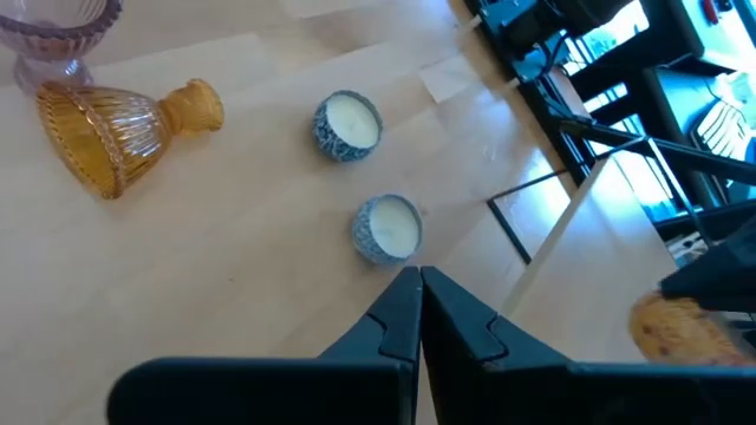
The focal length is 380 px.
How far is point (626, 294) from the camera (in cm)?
29.2
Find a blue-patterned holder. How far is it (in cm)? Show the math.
Position in the image: (347, 154)
Opposite edges: (322, 102), (371, 151)
Size in the image = sqrt((371 - 322)^2 + (151 - 102)^2) = 69 px
Real size ≈ 5.9 cm
Depth = focal length * real size / size in the image = 380 * 5.9 / 69 = 32.5 cm
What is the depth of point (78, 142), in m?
0.228
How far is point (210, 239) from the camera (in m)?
0.277
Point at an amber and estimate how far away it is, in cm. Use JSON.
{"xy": [111, 129], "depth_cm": 20.9}
